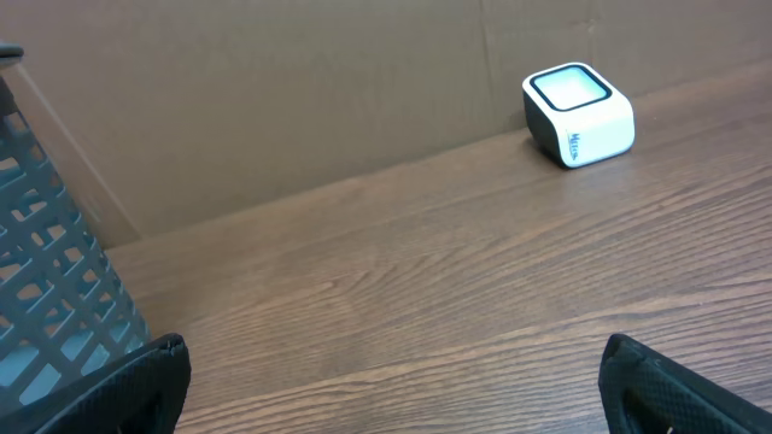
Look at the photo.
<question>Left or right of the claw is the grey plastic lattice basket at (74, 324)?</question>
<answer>Left.</answer>
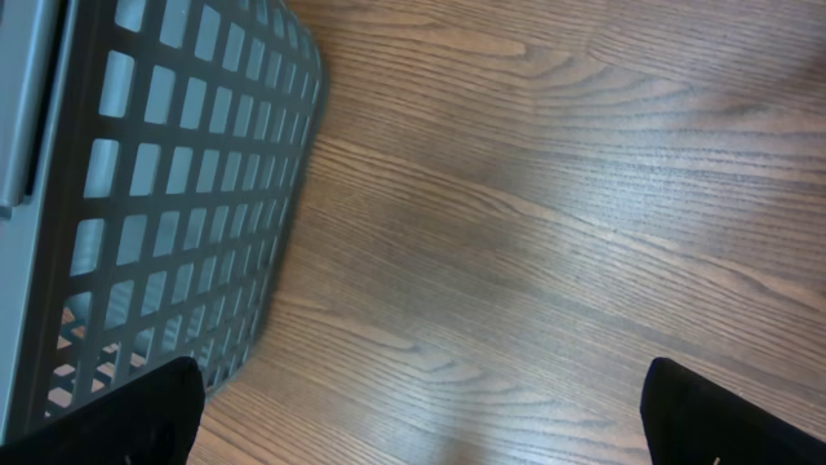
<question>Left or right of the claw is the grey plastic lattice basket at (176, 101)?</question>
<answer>Left.</answer>
